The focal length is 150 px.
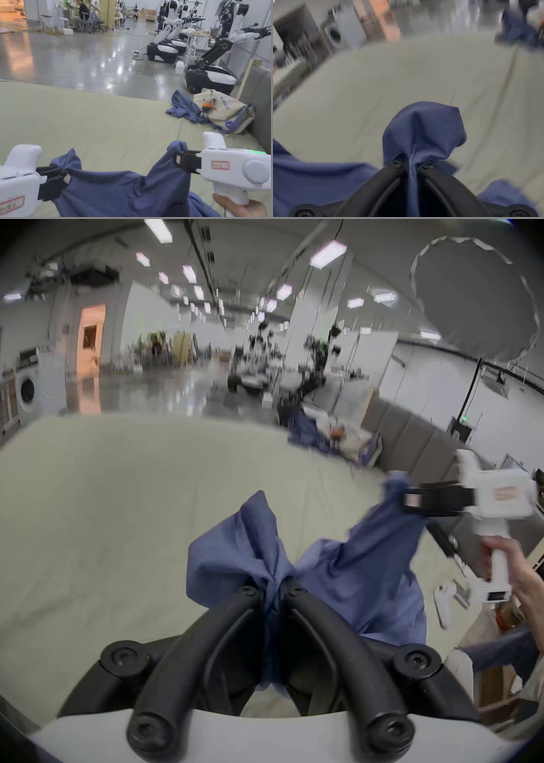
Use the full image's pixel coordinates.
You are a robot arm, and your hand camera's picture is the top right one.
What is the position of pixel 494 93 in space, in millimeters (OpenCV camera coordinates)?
(242, -37, 376)

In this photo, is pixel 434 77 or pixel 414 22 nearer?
pixel 434 77

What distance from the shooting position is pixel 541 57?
38.2 cm

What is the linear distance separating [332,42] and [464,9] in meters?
3.031

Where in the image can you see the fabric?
(422, 126)

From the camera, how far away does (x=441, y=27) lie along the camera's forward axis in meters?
2.208

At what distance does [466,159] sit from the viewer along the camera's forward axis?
296mm

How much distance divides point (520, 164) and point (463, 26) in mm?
2323

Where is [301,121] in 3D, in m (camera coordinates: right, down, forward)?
(-0.562, 0.079, 0.666)

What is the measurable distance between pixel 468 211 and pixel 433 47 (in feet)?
2.390

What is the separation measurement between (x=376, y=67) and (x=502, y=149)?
0.679m

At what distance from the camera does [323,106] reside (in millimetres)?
681

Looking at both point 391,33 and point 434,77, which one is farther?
point 391,33

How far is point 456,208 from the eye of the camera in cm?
5.8

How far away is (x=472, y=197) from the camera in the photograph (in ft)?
0.210

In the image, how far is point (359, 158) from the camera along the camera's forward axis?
0.392 metres

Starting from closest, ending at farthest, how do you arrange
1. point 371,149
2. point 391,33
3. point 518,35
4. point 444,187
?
point 444,187
point 371,149
point 518,35
point 391,33

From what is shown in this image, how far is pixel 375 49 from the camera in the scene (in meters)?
0.980
